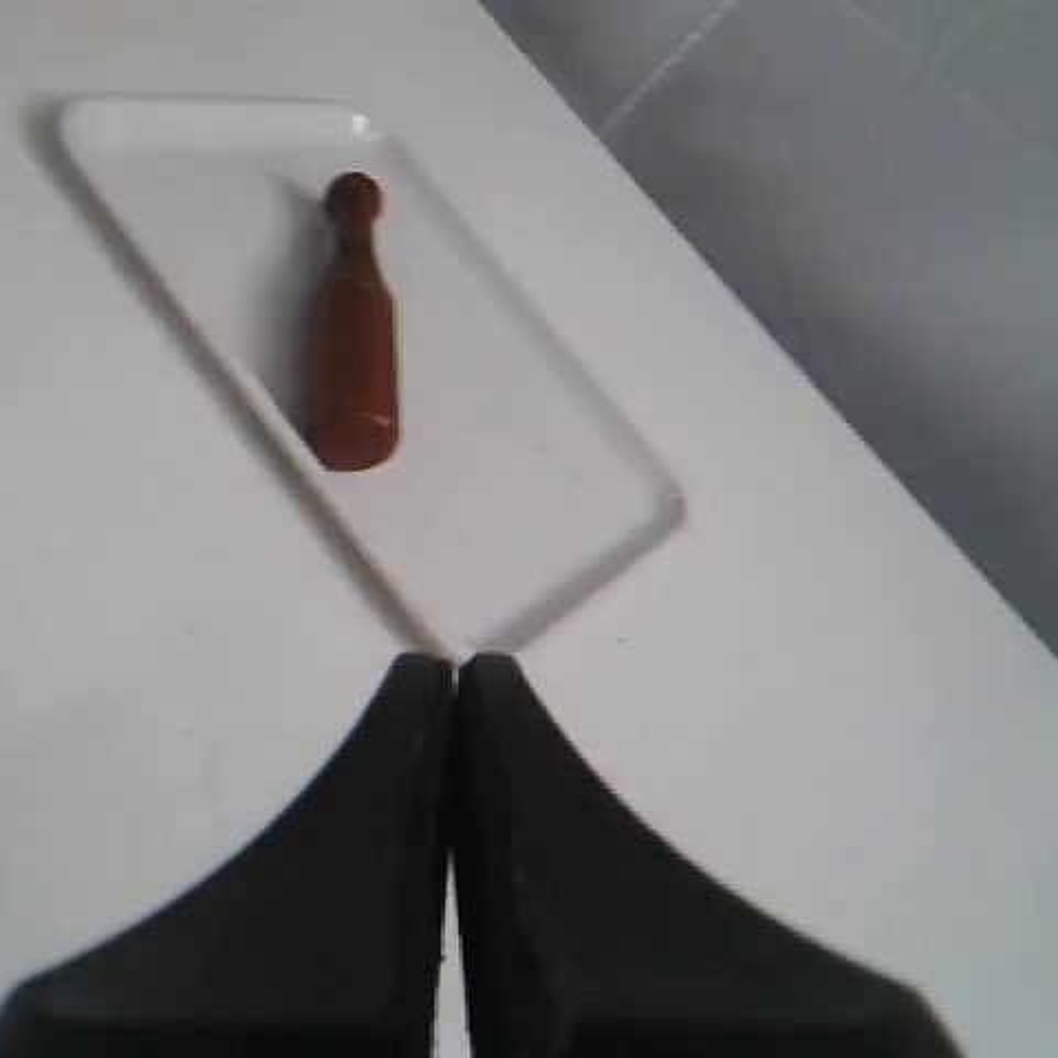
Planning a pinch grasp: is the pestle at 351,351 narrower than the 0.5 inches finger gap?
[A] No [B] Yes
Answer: [A] No
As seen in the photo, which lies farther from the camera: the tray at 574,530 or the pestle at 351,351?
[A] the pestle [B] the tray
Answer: [B] the tray
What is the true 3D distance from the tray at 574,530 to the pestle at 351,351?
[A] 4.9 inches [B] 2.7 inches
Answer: [A] 4.9 inches
